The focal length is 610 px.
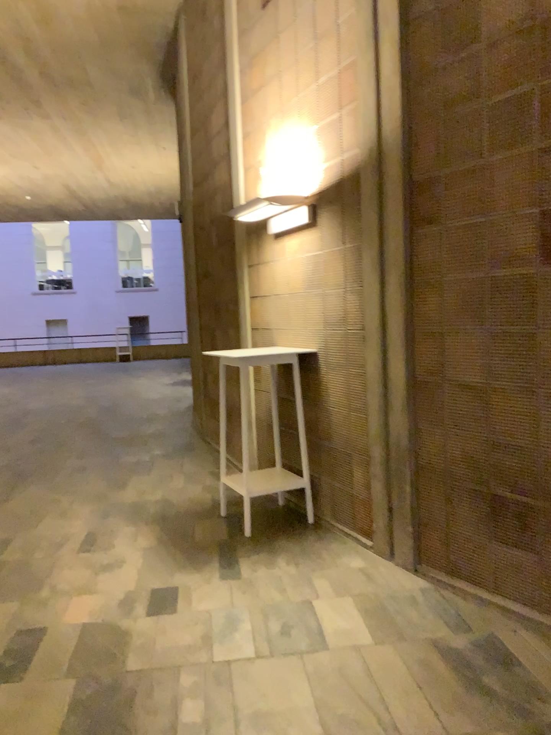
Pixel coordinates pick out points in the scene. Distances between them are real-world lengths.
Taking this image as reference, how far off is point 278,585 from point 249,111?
11.3 ft

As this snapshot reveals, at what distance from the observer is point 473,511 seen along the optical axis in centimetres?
294

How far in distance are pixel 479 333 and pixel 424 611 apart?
51.9 inches

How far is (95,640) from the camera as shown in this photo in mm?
2723

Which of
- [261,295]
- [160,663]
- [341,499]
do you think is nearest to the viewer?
[160,663]

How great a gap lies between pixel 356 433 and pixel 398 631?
1216 mm

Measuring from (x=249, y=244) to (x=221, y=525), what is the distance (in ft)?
7.29

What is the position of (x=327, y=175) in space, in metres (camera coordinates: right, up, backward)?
(0.32, 1.10, -3.66)

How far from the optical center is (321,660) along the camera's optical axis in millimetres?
2490

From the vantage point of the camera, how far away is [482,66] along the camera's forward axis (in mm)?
2691

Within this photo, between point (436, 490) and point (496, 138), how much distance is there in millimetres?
1711

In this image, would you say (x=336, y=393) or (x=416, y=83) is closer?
(x=416, y=83)

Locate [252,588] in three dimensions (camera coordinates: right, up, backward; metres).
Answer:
(-0.11, -1.18, -3.15)

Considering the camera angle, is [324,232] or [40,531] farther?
[40,531]

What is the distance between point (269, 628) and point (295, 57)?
3.42 metres

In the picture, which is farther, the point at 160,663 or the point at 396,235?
the point at 396,235

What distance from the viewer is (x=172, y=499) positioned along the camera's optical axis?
4.62 meters

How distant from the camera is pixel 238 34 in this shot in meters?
4.78

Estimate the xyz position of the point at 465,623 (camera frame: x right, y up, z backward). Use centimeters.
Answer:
(85, -118, -273)

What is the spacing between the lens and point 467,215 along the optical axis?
2822 millimetres

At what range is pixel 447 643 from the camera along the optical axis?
2.58 m

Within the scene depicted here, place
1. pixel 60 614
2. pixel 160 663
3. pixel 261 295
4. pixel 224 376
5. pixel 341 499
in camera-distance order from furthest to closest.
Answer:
pixel 261 295 > pixel 224 376 > pixel 341 499 > pixel 60 614 > pixel 160 663

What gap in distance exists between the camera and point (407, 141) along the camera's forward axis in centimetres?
309
